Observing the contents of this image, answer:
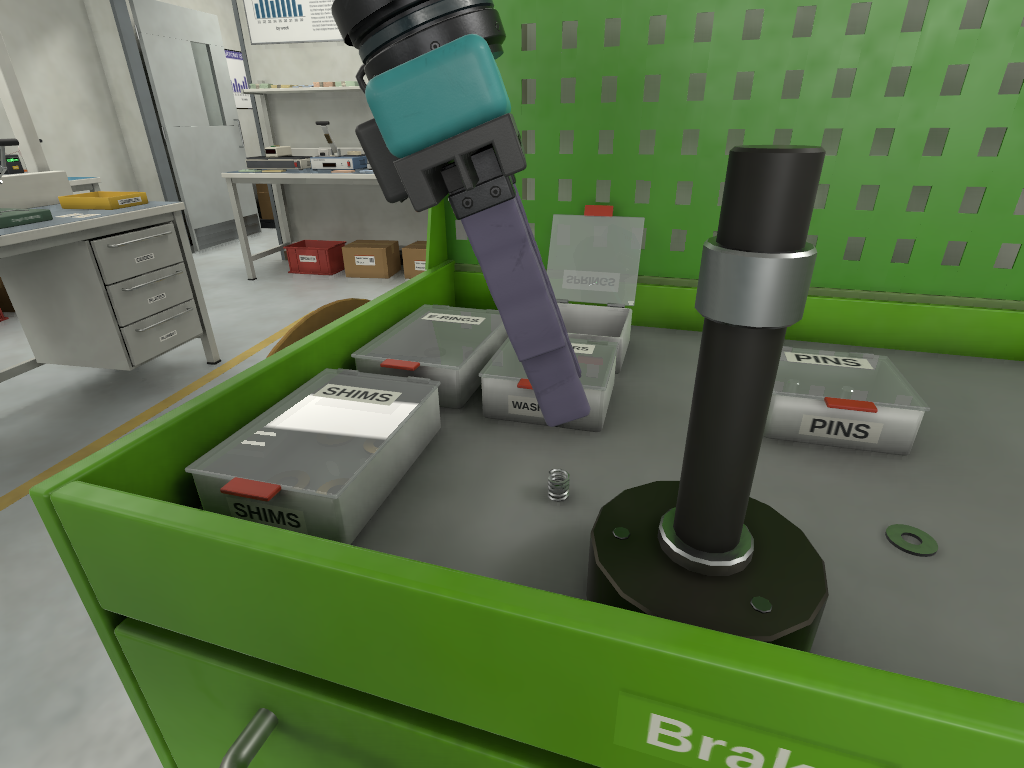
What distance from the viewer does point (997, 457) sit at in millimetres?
375

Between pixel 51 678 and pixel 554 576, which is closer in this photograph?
pixel 554 576

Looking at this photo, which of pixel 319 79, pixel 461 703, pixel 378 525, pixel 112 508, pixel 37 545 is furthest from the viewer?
pixel 319 79

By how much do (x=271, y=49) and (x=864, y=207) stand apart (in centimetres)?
480.7

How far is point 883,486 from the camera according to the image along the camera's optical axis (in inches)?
13.67

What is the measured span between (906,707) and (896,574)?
5.87 inches

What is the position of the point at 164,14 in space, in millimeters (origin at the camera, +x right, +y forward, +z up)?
(-2983, 4676, 3172)

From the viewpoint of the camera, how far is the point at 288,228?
4.711 m

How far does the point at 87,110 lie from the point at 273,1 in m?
1.822

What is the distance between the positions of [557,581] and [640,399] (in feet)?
0.712

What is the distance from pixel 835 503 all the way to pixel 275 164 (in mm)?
4564

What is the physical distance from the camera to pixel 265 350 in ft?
9.795

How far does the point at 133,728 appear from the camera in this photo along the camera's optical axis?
112.6cm

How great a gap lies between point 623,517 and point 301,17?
496.3 cm

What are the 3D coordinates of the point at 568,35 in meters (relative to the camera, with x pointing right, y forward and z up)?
(0.068, 0.656, 0.420)

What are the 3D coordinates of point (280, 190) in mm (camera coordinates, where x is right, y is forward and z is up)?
(-1945, 4576, 1626)

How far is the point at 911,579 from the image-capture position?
278mm

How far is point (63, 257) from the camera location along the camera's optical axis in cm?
215.4

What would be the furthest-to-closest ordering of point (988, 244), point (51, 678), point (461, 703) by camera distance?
point (51, 678), point (988, 244), point (461, 703)

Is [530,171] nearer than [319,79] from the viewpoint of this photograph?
Yes

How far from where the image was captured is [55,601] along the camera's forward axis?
1428 millimetres

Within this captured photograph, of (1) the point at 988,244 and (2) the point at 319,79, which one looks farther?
(2) the point at 319,79

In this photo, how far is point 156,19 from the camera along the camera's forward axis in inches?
181.20
